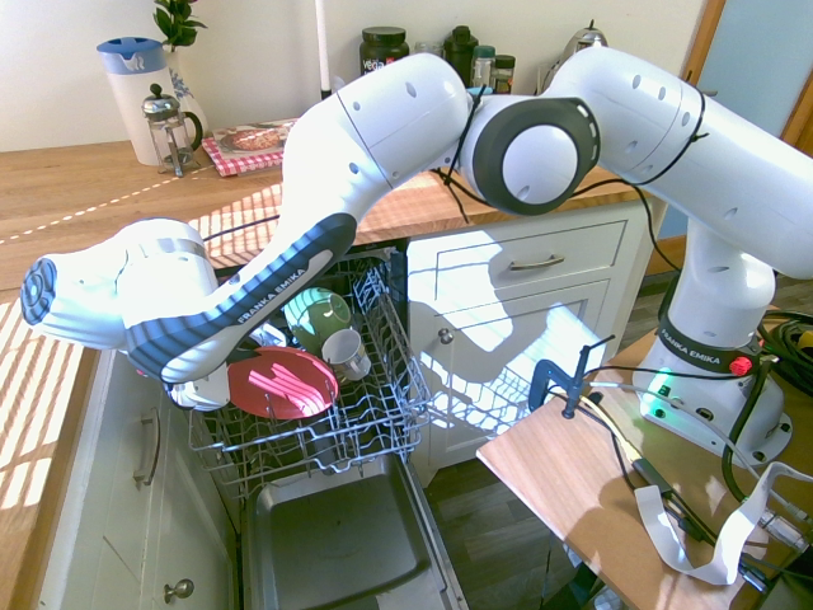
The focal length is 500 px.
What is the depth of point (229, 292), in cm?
46.1
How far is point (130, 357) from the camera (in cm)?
46.7
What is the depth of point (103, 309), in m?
0.52
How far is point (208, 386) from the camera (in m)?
0.65
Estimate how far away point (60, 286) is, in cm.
48.1
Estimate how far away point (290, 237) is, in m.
0.45
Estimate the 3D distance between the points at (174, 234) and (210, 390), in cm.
22.7
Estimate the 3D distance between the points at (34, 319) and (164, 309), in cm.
13.5
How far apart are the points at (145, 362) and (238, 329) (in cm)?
8.7
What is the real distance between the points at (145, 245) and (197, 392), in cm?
21.1
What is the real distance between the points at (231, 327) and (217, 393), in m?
0.22
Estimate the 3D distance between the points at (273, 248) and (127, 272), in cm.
15.9
